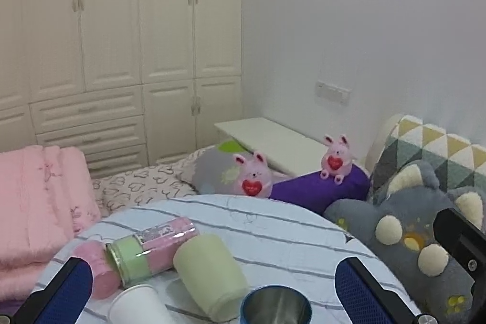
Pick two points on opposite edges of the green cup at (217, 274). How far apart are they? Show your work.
Actual size ≈ 7.2 cm
Edges: (190, 294), (236, 261)
Size in pixels = √((236 - 190)² + (294 - 261)²) = 57 px
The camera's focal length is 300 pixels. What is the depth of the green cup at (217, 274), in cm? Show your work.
Distance from the camera = focal length × actual size / size in pixels = 300 × 7.2 / 57 = 37.9 cm
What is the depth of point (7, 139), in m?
1.64
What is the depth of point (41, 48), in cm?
152.8
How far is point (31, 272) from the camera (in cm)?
72.5
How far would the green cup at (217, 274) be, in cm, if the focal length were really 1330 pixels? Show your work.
Distance from the camera = focal length × actual size / size in pixels = 1330 × 7.2 / 57 = 168.0 cm
